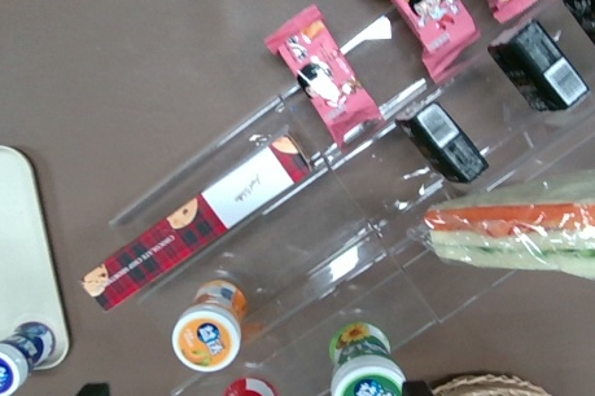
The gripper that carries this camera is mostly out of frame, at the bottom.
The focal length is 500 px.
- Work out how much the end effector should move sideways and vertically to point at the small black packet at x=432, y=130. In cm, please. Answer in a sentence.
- 12.0 cm right and 9.0 cm up should do it.
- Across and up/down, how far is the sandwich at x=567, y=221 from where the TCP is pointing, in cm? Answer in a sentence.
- Move 18.6 cm right and 2.8 cm up.
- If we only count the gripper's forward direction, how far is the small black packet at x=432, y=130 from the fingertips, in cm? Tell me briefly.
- 25.7 cm in the pointing direction.
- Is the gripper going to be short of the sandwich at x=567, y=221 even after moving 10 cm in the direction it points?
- yep
